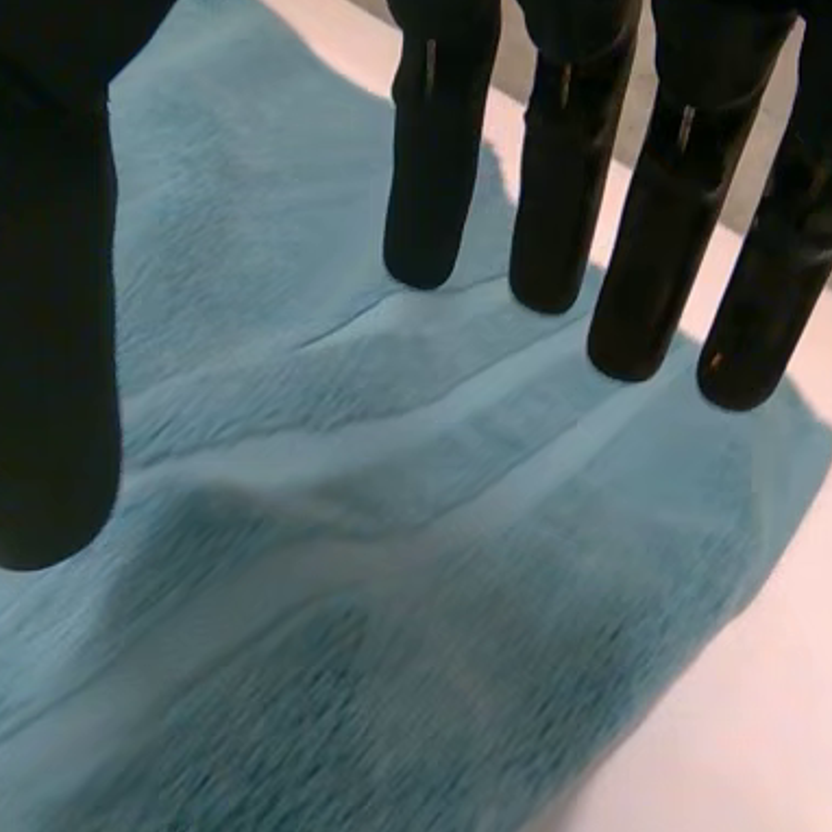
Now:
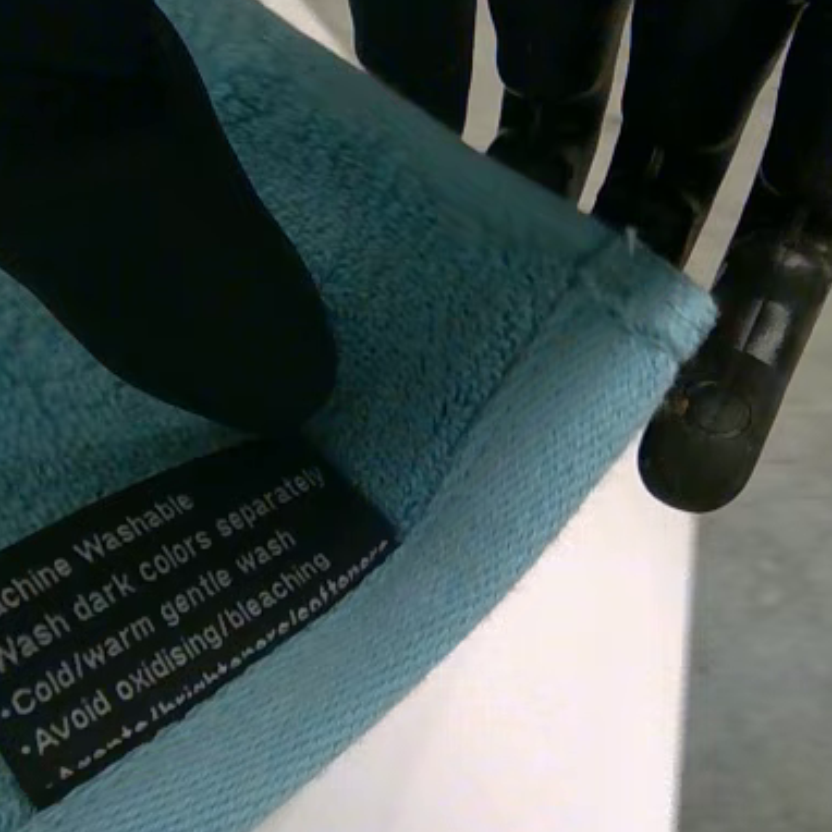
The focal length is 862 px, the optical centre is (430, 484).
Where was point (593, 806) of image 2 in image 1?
out of view
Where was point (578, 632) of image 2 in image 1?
out of view
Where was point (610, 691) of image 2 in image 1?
out of view
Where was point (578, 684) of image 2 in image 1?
out of view
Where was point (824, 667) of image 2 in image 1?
out of view
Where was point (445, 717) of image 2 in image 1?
out of view
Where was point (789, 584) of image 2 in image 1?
out of view
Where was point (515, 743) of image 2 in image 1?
out of view
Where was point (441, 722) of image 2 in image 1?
out of view
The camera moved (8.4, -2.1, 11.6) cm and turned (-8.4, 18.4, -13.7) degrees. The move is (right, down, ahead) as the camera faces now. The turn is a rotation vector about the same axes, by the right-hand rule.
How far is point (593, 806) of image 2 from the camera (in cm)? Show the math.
Same point in image 1: out of view, so can't triangulate
Depth by eye ~ 31.7 cm
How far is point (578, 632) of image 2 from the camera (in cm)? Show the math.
Same point in image 1: out of view, so can't triangulate
Depth by eye ~ 37.5 cm
